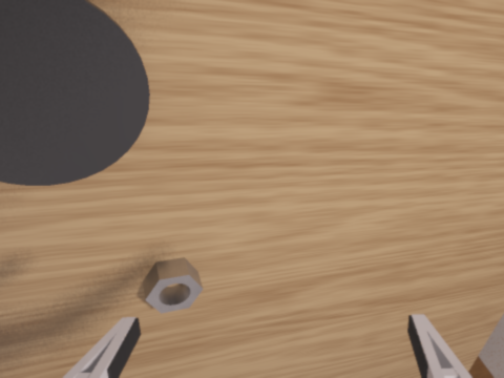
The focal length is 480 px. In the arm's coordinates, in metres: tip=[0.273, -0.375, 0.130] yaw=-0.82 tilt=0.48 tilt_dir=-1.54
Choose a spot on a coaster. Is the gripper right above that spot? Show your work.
Coaster: at (58, 91)
Spot straight below the gripper: (177, 81)
Gap right in the image ≈ -0.055 m
Gap up in the image ≈ 0.005 m, after correcting for the viewing angle (in raw pixels, the point is below the landing spot)
Image right, in the arm's axes = (cos(yaw), sin(yaw)) = (cos(-0.82), sin(-0.82)) = (0.682, -0.731)
Image up, in the arm's axes = (-sin(yaw), cos(yaw)) = (0.731, 0.682)
Move = gap right × image right + gap up × image up = -0.055 × (0.682, -0.731) + 0.005 × (0.731, 0.682) = (-0.034, 0.044) m
New position = tip + move = (0.273, -0.375) + (-0.034, 0.044) = (0.239, -0.331) m
Length of the move = √((-0.034)² + 0.044²) = 0.056 m
Lined up (within 0.02 m)? 0.056 ≥ 0.02, so no
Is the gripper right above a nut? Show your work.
Nut: at (174, 293)
Spot straight below the gripper: (177, 81)
Gap right in the image ≈ -0.028 m
Gap up in the image ≈ -0.150 m
Image right, in the arm's axes = (cos(yaw), sin(yaw)) = (cos(-0.82), sin(-0.82)) = (0.682, -0.731)
Image up, in the arm's axes = (-sin(yaw), cos(yaw)) = (0.731, 0.682)
Move = gap right × image right + gap up × image up = -0.028 × (0.682, -0.731) + (-0.150) × (0.731, 0.682) = (-0.129, -0.082) m
New position = tip + move = (0.273, -0.375) + (-0.129, -0.082) = (0.144, -0.457) m
Length of the move = √((-0.129)² + (-0.082)²) = 0.153 m
Lined up (within 0.02 m)? 0.153 ≥ 0.02, so no
